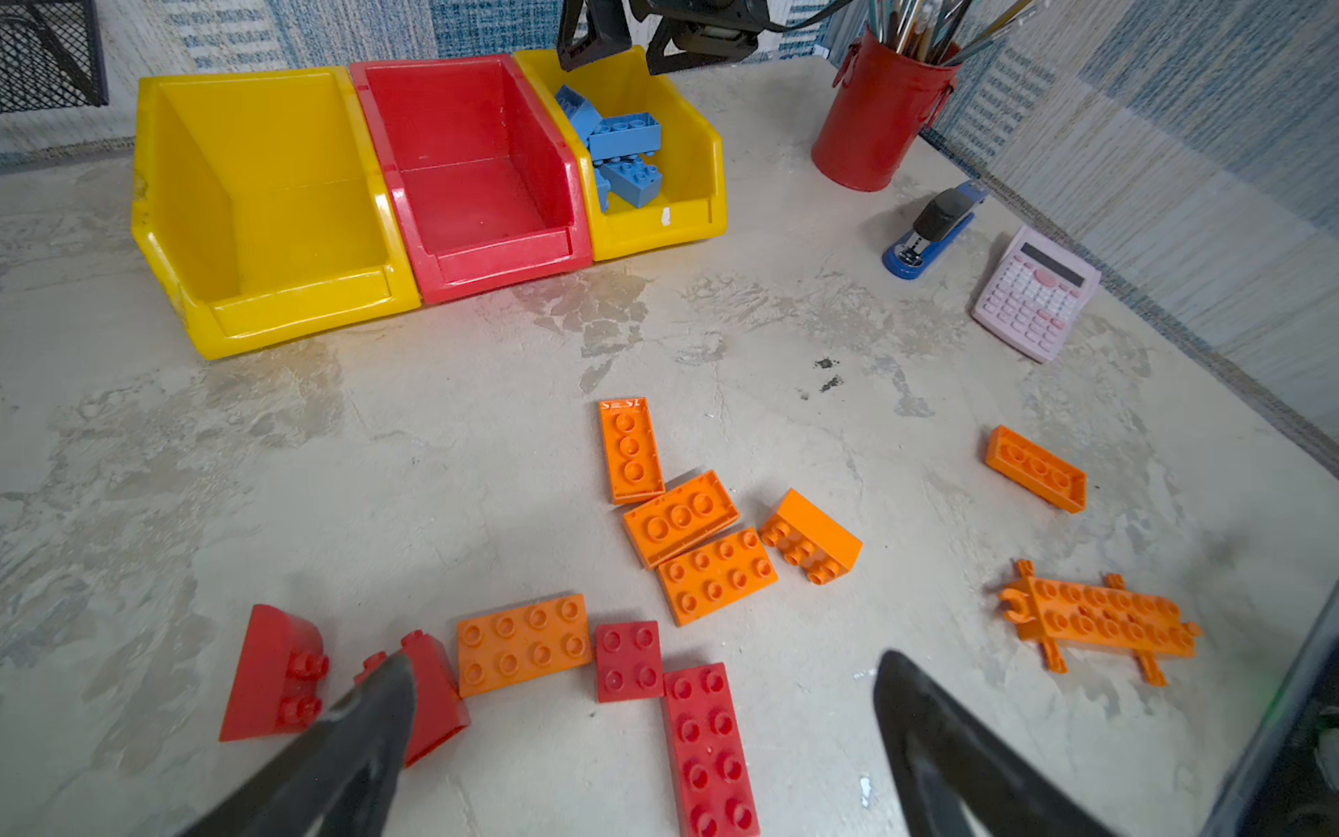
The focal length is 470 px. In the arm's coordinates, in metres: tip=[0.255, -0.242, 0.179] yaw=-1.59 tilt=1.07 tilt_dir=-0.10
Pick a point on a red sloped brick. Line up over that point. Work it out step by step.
Red sloped brick: at (434, 696)
Where the gripper would land: (590, 716)
Error right in the image ~ -0.068 m
Error up in the image ~ 0.006 m
Image right, in the arm's axes = (cos(yaw), sin(yaw)) = (cos(-1.59), sin(-1.59)) = (-0.019, -1.000)
Image up, in the arm's axes = (-sin(yaw), cos(yaw)) = (1.000, -0.019)
Move = error right * image right + error up * image up = -0.068 * (-0.019, -1.000) + 0.006 * (1.000, -0.019) = (0.007, 0.068) m
New position = tip + move = (0.255, -0.242) + (0.007, 0.068) = (0.262, -0.174) m
Length of the move = sqrt(0.007**2 + 0.068**2) = 0.068 m
Lined up to begin with (within 0.02 m)? 0.068 >= 0.02, so no
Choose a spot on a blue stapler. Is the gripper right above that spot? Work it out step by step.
Blue stapler: at (932, 229)
Where the gripper would land: (590, 716)
Error right in the image ~ 0.272 m
Error up in the image ~ 0.326 m
Image right, in the arm's axes = (cos(yaw), sin(yaw)) = (cos(-1.59), sin(-1.59)) = (-0.019, -1.000)
Image up, in the arm's axes = (-sin(yaw), cos(yaw)) = (1.000, -0.019)
Move = error right * image right + error up * image up = 0.272 * (-0.019, -1.000) + 0.326 * (1.000, -0.019) = (0.321, -0.278) m
New position = tip + move = (0.255, -0.242) + (0.321, -0.278) = (0.576, -0.520) m
Length of the move = sqrt(0.321**2 + (-0.278)**2) = 0.425 m
Lined up (within 0.02 m)? 0.425 >= 0.02, so no
